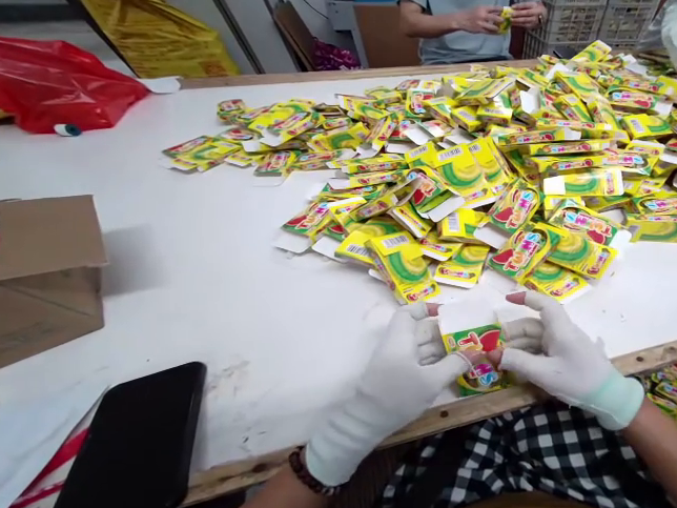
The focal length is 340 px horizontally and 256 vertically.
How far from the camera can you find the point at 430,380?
0.904ft

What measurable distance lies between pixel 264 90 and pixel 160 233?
0.682 meters

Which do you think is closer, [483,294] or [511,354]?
[511,354]

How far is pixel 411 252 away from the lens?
1.357ft

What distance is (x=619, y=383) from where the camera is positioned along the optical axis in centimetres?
21.5

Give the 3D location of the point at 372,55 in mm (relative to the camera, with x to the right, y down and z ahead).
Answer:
(206, -1747, 2220)

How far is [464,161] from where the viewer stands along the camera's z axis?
42.4 cm

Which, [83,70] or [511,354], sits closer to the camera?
[511,354]

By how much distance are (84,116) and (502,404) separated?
3.698 ft

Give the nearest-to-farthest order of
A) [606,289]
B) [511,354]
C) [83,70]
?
[511,354]
[606,289]
[83,70]

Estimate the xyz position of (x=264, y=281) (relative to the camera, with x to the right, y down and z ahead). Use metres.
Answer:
(-0.083, 0.045, 0.522)

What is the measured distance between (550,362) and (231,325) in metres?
0.371

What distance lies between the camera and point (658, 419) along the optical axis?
0.194 m

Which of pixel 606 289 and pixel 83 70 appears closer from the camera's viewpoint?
pixel 606 289

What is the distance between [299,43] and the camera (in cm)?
219.7

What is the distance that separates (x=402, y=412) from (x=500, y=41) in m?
1.591

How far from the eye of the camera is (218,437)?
1.303 ft

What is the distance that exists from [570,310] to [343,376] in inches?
10.54

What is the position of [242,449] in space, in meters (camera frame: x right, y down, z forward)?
(-0.072, 0.230, 0.379)

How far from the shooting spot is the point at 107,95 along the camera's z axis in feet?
3.317

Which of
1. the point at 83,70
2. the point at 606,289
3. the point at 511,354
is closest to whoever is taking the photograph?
the point at 511,354

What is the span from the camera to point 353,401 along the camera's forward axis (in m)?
0.292

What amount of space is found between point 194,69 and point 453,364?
261.4 cm
